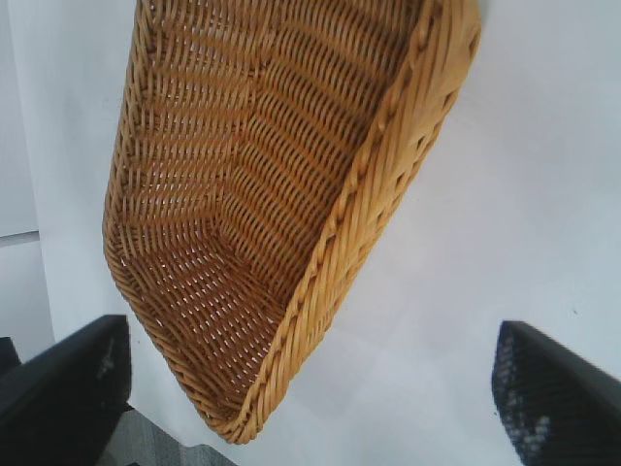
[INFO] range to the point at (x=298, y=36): 0.31 m
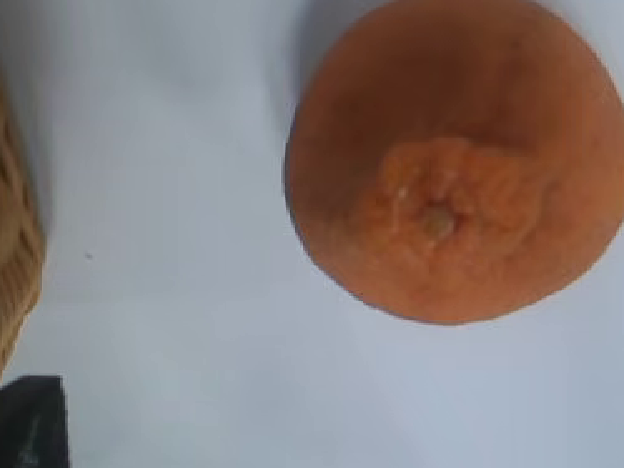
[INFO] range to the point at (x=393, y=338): 0.25 m
